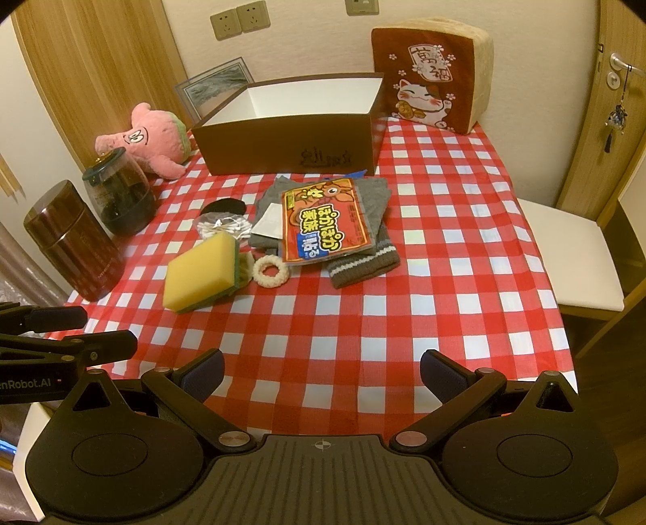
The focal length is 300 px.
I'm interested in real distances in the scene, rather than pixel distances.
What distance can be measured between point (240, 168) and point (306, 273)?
0.981ft

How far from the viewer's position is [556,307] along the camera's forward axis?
28.1cm

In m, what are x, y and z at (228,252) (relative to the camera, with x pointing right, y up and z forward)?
(-0.110, 0.032, 0.348)

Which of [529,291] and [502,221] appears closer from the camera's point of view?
[529,291]

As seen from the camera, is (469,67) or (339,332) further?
(469,67)

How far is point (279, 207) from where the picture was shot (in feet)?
1.350

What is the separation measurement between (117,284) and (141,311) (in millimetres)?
104

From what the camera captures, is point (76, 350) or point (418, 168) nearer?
point (76, 350)

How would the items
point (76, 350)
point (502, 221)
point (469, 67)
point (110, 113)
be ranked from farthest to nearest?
1. point (110, 113)
2. point (469, 67)
3. point (502, 221)
4. point (76, 350)

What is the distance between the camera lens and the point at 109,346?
0.466 ft

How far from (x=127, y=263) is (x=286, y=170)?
1.111 ft

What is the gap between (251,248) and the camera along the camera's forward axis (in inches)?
16.95

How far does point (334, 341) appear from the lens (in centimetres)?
31.7

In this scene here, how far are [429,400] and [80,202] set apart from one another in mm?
542

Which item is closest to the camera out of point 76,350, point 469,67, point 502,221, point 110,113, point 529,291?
point 76,350

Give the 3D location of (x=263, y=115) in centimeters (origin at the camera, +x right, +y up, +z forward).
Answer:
(-14.7, 41.9, 68.5)

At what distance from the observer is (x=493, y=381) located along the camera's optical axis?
7.9cm

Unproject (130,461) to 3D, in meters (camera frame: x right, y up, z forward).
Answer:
(-0.037, -0.036, 0.042)

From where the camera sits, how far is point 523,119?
2.271ft

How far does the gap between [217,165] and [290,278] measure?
12.95 inches

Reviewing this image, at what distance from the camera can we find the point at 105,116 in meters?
0.475

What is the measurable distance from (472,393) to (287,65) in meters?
0.914

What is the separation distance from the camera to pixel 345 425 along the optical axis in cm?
25.8
